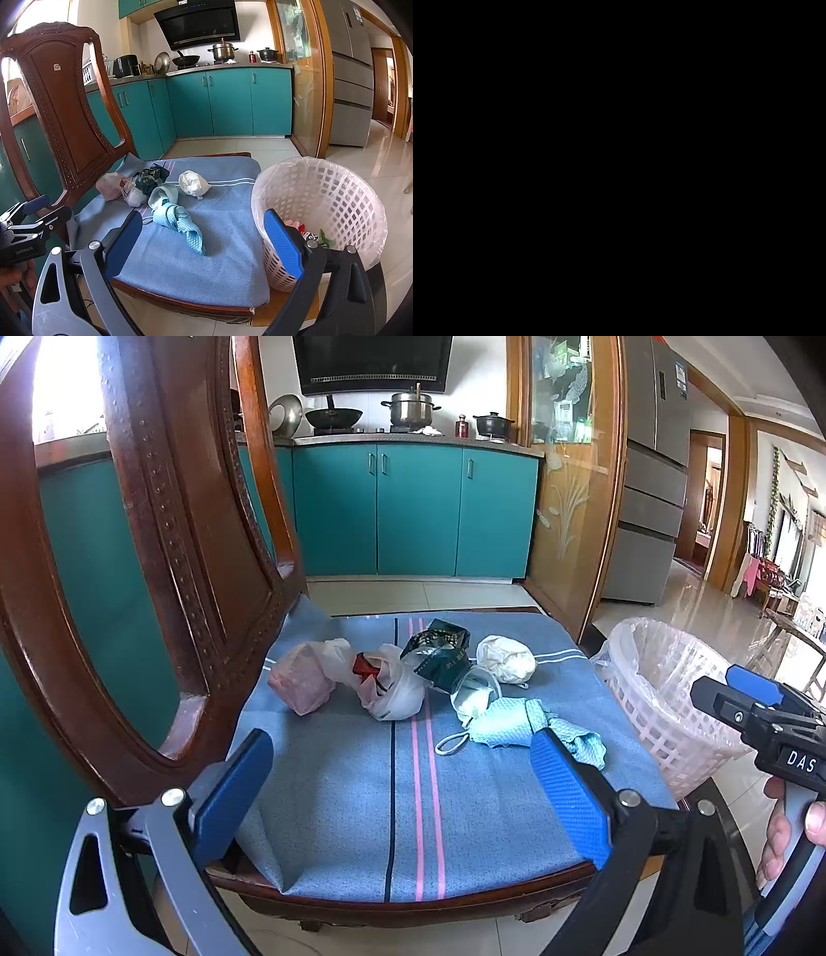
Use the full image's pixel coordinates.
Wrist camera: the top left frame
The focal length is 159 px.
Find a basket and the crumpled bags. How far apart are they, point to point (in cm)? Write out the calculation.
Basket: at (335, 186), depth ≈ 28.5 cm
Crumpled bags: at (192, 184), depth ≈ 33.0 cm
Difference in the image plane ≈ 34.3 cm
Depth difference = 33.0 − 28.5 = 4.5 cm
Total distance = √(difference in the image plane² + depth difference²) = √(34.3² + 4.5²) = 34.6 cm
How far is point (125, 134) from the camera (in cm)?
49.9
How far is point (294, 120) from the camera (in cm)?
139.6
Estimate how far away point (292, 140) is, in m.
1.475
